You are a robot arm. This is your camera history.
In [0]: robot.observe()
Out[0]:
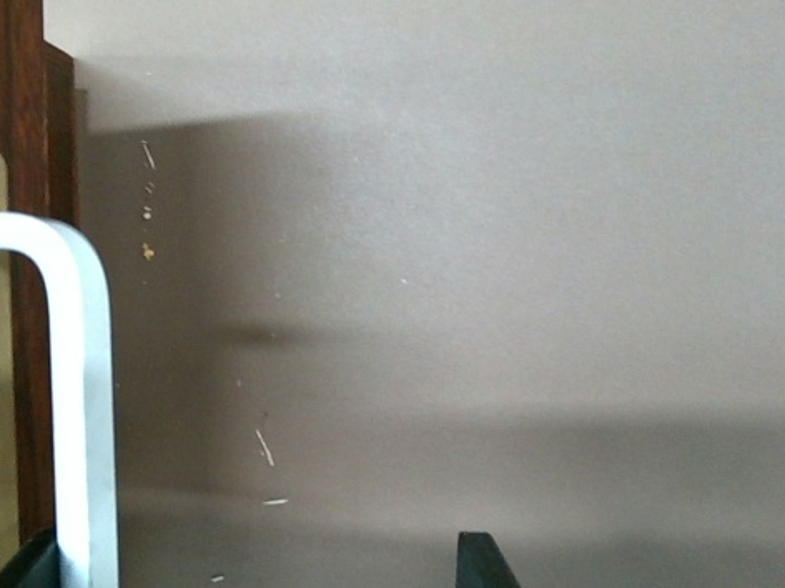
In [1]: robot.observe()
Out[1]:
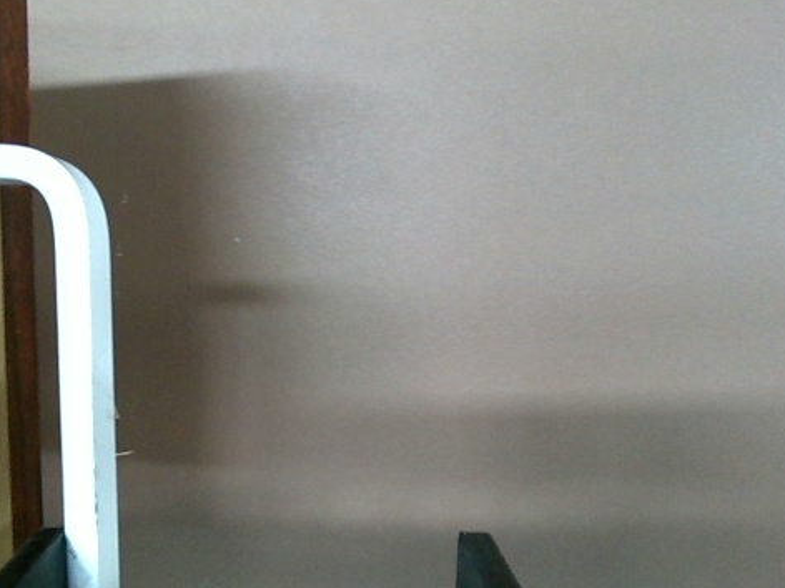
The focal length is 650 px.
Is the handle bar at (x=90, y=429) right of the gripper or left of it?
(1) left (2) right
1

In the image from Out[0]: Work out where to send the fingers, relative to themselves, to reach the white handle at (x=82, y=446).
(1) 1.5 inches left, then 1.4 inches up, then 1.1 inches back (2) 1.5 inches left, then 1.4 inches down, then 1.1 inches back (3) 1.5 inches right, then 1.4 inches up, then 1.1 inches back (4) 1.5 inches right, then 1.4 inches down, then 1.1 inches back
1

